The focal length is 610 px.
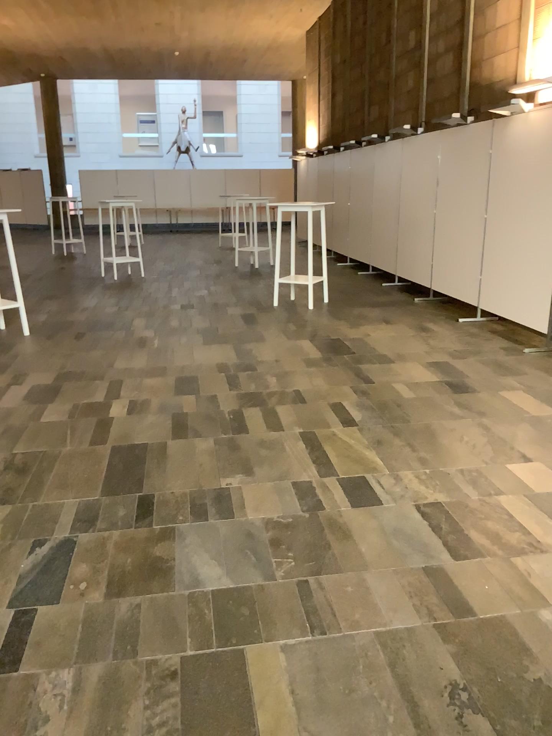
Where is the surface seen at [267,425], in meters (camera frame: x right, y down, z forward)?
(-0.04, 0.39, 3.64)

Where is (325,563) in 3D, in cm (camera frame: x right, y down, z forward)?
(19, 77, 232)

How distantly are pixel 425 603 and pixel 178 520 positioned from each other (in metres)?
1.09

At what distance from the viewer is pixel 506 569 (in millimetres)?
2250

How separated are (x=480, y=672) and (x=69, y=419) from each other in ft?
9.12

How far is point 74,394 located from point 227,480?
1734mm

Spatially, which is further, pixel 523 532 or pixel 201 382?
pixel 201 382

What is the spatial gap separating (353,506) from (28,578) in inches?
53.2

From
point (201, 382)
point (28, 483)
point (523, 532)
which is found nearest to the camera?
point (523, 532)

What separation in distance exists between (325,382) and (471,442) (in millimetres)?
1286

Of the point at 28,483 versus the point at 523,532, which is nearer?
the point at 523,532

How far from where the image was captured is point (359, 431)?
140 inches

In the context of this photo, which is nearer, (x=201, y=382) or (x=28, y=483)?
(x=28, y=483)

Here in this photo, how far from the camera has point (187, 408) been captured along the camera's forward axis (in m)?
3.92

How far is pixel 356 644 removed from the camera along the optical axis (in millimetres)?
1898

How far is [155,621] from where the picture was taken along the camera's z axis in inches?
79.4

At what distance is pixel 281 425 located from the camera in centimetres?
363

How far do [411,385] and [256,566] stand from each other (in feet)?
7.62

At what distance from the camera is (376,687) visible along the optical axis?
174 cm

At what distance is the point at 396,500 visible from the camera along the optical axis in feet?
9.09

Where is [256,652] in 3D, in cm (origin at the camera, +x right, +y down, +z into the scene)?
(-6, 89, 187)

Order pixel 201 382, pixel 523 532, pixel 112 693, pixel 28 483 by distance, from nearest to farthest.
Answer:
pixel 112 693 < pixel 523 532 < pixel 28 483 < pixel 201 382

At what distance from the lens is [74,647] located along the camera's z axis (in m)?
1.90
